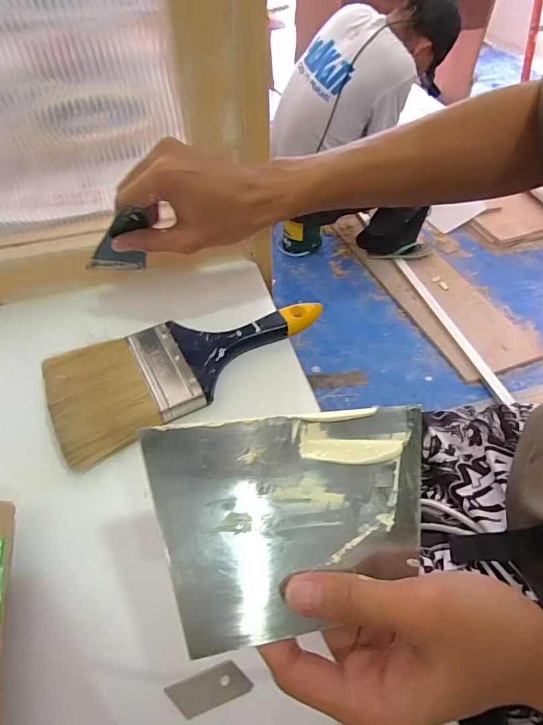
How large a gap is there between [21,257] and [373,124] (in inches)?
49.48

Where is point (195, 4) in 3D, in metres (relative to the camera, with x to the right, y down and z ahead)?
(-0.055, -0.261, 0.305)

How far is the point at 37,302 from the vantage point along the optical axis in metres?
0.44

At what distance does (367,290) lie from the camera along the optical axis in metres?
1.72

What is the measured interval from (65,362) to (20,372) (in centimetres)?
6.9

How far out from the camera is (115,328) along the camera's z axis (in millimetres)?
408

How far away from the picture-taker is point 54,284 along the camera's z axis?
0.44m

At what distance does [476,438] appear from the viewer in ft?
1.54

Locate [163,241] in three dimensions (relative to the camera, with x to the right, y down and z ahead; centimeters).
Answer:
(-8.6, -9.7, 33.3)

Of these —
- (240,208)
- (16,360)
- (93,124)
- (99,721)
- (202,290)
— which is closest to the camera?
(99,721)

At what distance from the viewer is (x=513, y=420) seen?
46.2cm

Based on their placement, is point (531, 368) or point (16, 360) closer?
point (16, 360)

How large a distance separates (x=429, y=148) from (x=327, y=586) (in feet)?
1.01

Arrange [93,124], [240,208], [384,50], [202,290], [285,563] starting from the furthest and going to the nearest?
[384,50]
[93,124]
[202,290]
[240,208]
[285,563]

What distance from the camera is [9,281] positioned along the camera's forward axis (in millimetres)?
418

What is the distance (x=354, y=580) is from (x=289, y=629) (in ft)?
0.12

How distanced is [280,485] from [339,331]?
4.438 feet

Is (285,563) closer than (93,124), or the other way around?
(285,563)

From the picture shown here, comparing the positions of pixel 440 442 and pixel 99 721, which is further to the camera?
pixel 440 442

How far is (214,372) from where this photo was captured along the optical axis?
35.6 centimetres

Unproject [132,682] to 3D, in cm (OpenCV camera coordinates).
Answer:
(-7.8, 18.1, 23.6)

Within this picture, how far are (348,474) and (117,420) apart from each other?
0.19 metres

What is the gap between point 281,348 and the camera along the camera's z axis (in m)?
0.40
